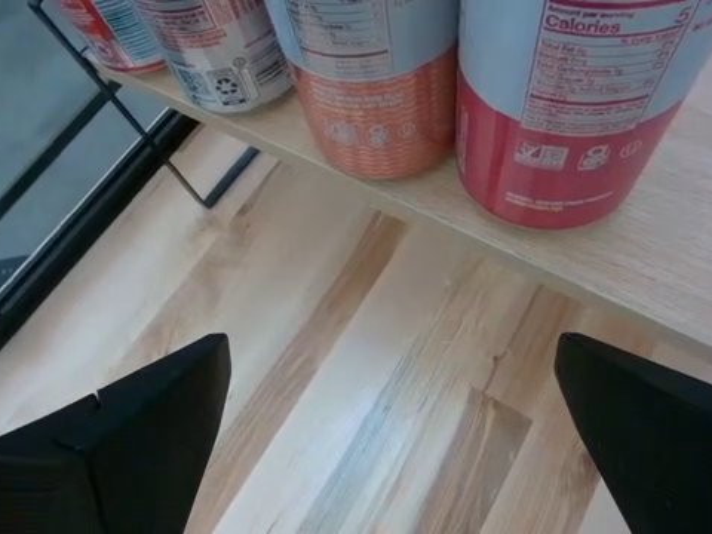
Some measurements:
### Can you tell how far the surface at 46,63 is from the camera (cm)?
about 172 centimetres

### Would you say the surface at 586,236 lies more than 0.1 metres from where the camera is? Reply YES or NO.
YES

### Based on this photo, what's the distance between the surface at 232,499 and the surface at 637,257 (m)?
about 0.25 metres

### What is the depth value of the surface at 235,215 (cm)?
about 37 centimetres

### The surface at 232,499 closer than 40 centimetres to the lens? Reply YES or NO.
YES

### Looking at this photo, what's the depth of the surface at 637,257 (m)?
about 0.17 metres

